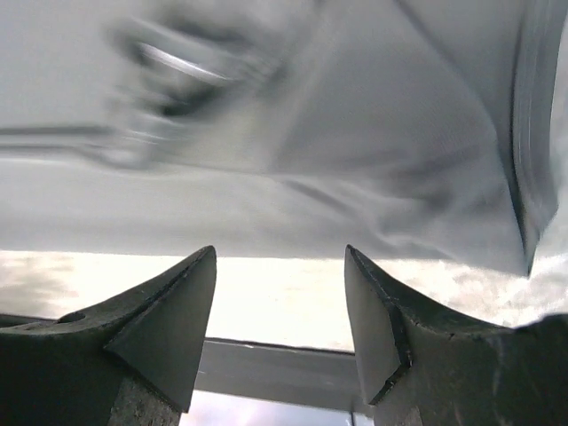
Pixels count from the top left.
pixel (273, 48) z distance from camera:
0.15m.
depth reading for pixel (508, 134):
0.15m.
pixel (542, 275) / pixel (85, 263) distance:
0.34m.
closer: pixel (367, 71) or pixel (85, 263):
Pixel (367, 71).
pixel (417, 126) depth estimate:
0.16m.
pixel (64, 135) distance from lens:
0.21m.
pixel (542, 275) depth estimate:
0.20m.
